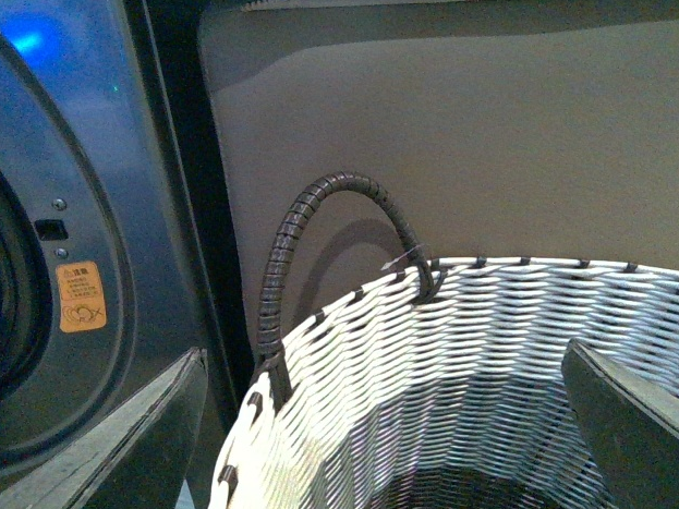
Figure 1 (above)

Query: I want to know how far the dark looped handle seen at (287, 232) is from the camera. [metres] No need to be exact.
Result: Roughly 0.21 meters
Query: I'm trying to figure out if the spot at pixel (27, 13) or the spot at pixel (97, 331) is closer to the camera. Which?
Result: The spot at pixel (27, 13)
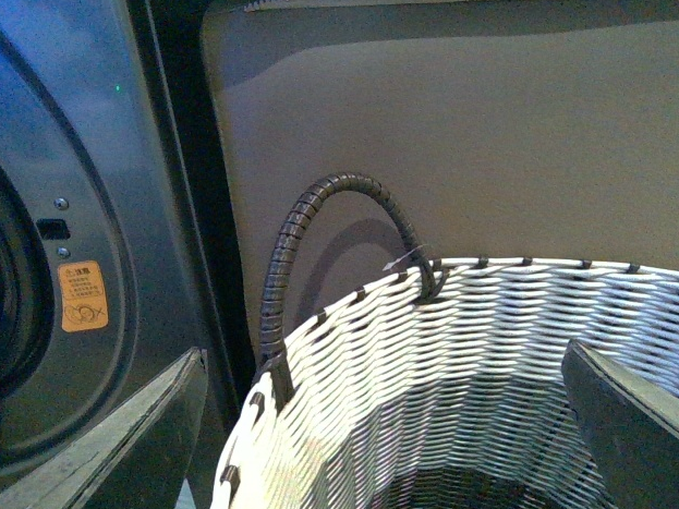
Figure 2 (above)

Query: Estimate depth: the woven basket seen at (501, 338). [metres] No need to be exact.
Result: Roughly 0.35 meters
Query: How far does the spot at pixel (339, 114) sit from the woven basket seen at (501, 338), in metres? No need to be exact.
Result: Roughly 0.21 meters
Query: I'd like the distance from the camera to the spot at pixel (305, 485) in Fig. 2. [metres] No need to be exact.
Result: Roughly 0.27 meters
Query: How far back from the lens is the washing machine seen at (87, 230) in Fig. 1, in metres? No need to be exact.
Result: Roughly 0.29 meters
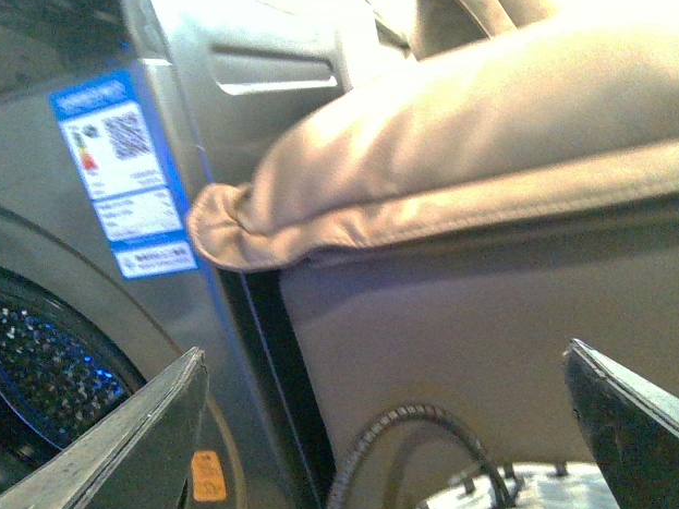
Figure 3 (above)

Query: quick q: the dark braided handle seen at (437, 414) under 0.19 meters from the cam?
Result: No
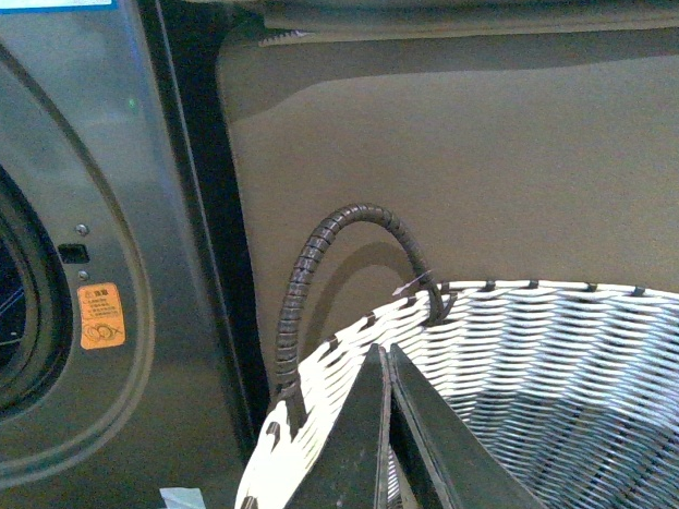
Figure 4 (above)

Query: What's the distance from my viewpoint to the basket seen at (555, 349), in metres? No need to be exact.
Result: Roughly 0.35 meters
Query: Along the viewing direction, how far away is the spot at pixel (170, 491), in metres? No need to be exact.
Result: Roughly 0.42 meters
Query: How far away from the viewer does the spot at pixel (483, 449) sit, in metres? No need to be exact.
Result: Roughly 0.07 meters
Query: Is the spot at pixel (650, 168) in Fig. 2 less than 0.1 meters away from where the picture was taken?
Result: No
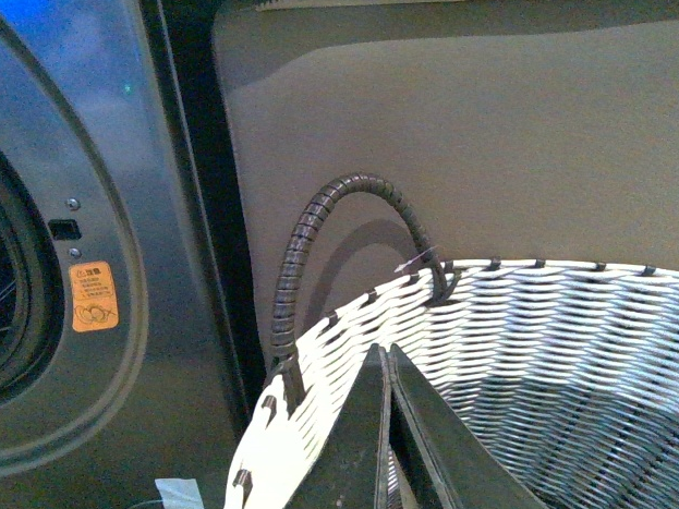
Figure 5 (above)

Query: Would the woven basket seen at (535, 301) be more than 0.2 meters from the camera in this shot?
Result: Yes
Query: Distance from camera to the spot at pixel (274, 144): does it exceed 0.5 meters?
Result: No
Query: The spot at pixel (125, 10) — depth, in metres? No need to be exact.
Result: Roughly 0.22 meters
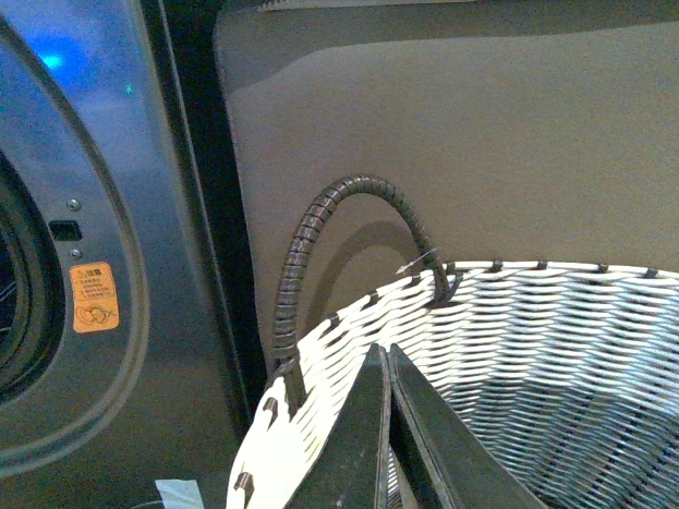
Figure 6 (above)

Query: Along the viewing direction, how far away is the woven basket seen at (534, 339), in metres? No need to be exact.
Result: Roughly 0.34 meters
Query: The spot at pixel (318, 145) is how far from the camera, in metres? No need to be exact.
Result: Roughly 0.28 meters
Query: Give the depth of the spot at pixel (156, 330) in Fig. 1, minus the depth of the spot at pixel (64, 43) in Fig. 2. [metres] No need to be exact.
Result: 0.10 meters
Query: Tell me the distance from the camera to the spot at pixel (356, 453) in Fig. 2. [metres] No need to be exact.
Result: Roughly 0.33 meters
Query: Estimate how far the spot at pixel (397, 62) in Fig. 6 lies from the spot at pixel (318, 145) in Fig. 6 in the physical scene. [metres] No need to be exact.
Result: Roughly 0.07 meters
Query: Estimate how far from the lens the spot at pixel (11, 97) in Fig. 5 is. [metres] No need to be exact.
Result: Roughly 0.25 meters
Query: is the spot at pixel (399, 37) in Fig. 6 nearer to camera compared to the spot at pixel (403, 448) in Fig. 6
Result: No
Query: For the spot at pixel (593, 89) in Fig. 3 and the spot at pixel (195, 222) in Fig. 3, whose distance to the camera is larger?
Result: The spot at pixel (195, 222) in Fig. 3
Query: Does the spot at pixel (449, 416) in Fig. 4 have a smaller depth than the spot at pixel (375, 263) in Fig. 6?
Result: Yes
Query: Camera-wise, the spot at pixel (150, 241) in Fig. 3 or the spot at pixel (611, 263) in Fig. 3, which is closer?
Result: The spot at pixel (611, 263) in Fig. 3
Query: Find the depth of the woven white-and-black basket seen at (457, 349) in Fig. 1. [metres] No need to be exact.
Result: Roughly 0.35 meters
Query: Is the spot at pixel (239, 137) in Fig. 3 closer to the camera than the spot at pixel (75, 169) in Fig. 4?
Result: No
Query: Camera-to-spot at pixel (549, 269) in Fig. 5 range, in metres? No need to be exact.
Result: Roughly 0.31 meters
